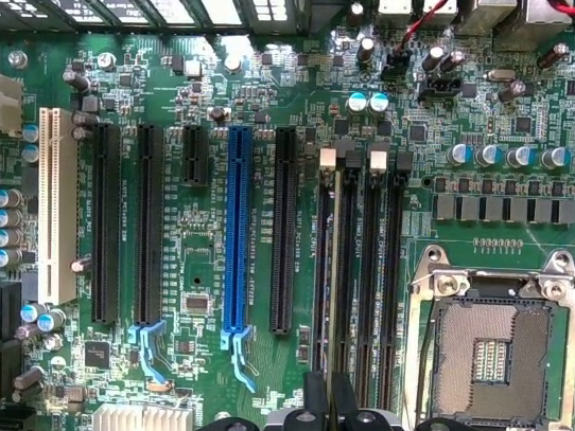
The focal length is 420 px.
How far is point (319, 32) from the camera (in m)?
0.186
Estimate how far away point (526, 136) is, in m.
0.183
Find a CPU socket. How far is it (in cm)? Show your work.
Position in the image: (502, 357)
Edge pixels: (489, 423), (494, 298)
Apparent span = √((494 − 489)² + (423 − 298)²) = 125 px
Actual span ≈ 5.8 cm
Distance from the camera = focal length × actual span / apparent span = 420 × 5.8 / 125 = 19.5 cm
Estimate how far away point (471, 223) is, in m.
0.186
